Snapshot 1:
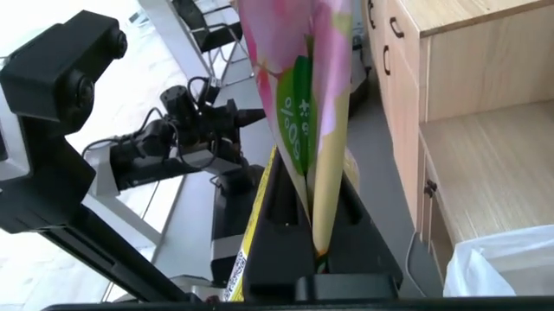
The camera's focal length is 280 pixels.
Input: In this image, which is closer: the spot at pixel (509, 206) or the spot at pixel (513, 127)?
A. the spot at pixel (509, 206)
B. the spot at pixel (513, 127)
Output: A. the spot at pixel (509, 206)
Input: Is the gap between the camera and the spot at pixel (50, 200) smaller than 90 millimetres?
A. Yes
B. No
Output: B. No
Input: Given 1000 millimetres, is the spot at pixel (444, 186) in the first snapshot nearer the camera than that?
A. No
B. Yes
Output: B. Yes
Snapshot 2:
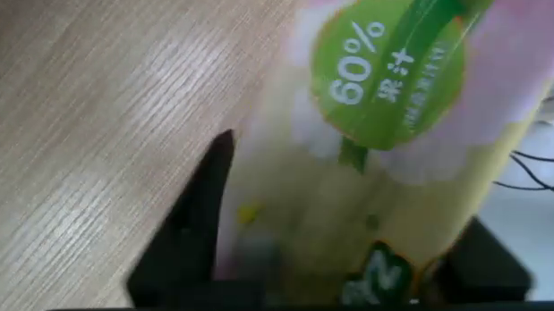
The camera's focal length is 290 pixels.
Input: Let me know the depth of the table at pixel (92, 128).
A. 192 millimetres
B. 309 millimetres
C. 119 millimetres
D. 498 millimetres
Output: A. 192 millimetres
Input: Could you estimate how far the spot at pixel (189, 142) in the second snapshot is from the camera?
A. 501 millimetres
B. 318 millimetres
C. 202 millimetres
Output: C. 202 millimetres
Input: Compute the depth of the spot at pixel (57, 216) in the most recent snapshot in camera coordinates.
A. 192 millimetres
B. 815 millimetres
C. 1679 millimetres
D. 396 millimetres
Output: A. 192 millimetres
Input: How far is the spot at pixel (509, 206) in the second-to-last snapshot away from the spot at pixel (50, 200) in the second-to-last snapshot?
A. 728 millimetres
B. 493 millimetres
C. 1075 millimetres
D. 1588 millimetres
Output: A. 728 millimetres
